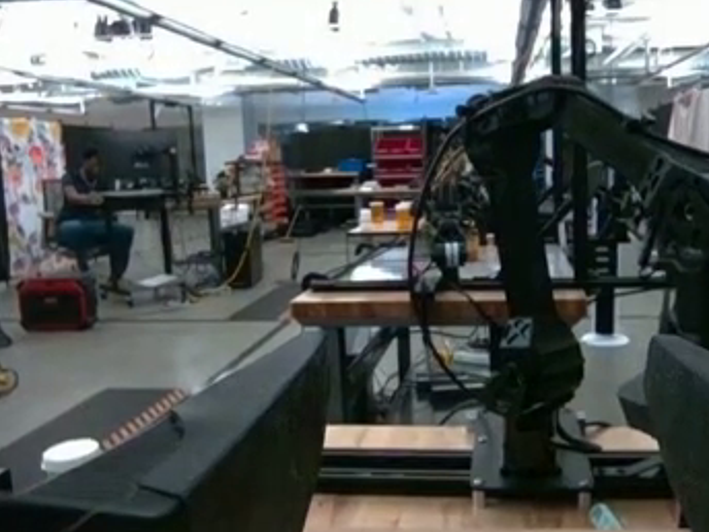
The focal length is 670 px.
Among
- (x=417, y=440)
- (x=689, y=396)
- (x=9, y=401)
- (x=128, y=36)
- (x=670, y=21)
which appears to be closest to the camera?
(x=689, y=396)

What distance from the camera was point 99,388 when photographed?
3735 mm

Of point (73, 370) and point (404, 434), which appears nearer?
point (404, 434)

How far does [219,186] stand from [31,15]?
6.398ft

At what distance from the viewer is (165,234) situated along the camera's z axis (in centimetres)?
577.8

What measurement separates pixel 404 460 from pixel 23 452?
273.0 cm

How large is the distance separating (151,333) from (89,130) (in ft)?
6.275

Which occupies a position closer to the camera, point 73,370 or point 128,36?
point 73,370

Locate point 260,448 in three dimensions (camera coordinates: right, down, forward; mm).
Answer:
(-10, 20, 75)

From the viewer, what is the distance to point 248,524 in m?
0.073

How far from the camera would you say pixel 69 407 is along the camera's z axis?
11.595 feet

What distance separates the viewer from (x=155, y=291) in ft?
18.365

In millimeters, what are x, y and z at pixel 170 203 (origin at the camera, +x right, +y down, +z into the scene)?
(-1517, -531, 5810)

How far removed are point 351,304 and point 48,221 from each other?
4502mm

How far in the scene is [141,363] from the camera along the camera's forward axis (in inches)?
161.96

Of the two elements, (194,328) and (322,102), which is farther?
(322,102)

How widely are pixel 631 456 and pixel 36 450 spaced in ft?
9.586

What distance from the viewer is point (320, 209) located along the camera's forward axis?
577.0 cm

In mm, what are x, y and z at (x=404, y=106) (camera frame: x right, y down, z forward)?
(424, -1307, 5420)

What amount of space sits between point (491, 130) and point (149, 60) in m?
5.499

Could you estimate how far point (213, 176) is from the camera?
233.41 inches

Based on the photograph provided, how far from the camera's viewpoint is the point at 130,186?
5.758m

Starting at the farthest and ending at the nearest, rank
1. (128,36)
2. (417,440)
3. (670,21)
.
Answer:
(128,36) → (670,21) → (417,440)
